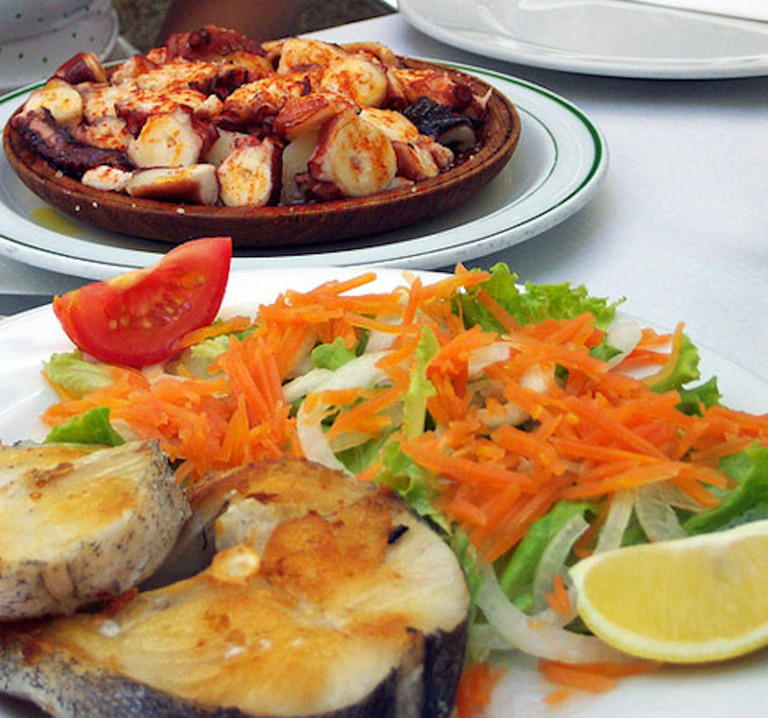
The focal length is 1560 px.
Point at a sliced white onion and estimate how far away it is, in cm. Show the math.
Position in the image: (538, 630)
Edge pixels: (477, 598), (630, 660)
Span in pixels = √((630 − 477)² + (660 − 598)²) = 165 px
Actual span ≈ 4.5 cm
Depth = focal length × actual span / span in pixels = 1560 × 4.5 / 165 = 42.5 cm
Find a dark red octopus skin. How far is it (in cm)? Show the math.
Position in the image: (64, 145)
Edge pixels: (11, 120), (129, 169)
Span in pixels = √((129 − 11)² + (169 − 120)²) = 128 px
Actual span ≈ 5.6 cm
Depth = focal length × actual span / span in pixels = 1560 × 5.6 / 128 = 68.2 cm
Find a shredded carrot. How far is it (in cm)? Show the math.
Position in the image: (214, 331)
Edge pixels: (179, 342), (249, 319)
Span in pixels = √((249 − 179)² + (342 − 319)²) = 74 px
Actual span ≈ 2.5 cm
Depth = focal length × actual span / span in pixels = 1560 × 2.5 / 74 = 52.7 cm
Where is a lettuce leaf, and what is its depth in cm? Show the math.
Position in the image: (534, 301)
Edge pixels: (458, 298), (618, 304)
Span in pixels = √((618 − 458)² + (304 − 298)²) = 160 px
Actual span ≈ 5.5 cm
Depth = focal length × actual span / span in pixels = 1560 × 5.5 / 160 = 53.6 cm
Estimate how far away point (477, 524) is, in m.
0.44
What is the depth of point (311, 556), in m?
0.41
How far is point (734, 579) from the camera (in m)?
0.41
